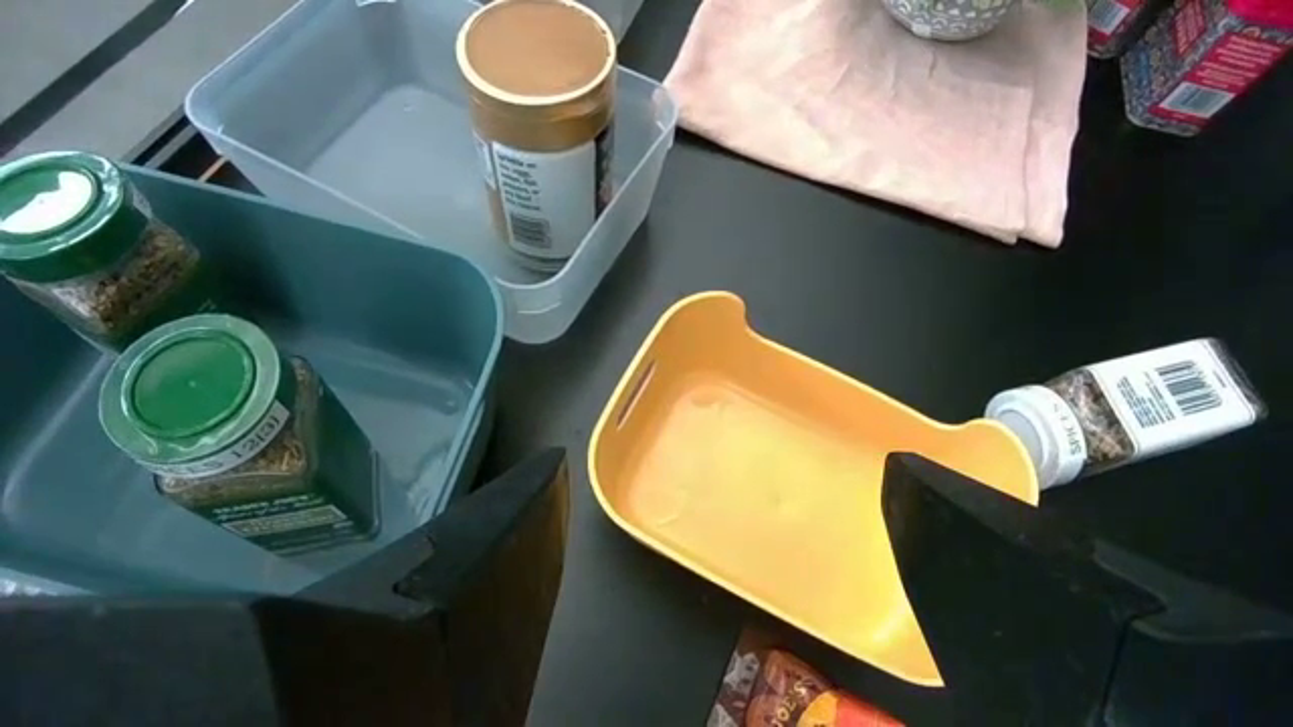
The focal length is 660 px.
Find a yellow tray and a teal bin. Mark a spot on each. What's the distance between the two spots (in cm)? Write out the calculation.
Yellow tray: pixel (742, 437), depth ~ 29.8 cm
Teal bin: pixel (370, 303), depth ~ 27.6 cm
Gap in the image plane ~ 17.0 cm
Depth gap = 29.8 - 27.6 = 2.2 cm
Straight-line distance = sqrt(gap in the image plane**2 + depth gap**2) = sqrt(17.0**2 + 2.2**2) = 17.1 cm
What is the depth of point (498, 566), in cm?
7.4
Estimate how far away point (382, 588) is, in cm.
6.2
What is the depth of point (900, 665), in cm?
22.8
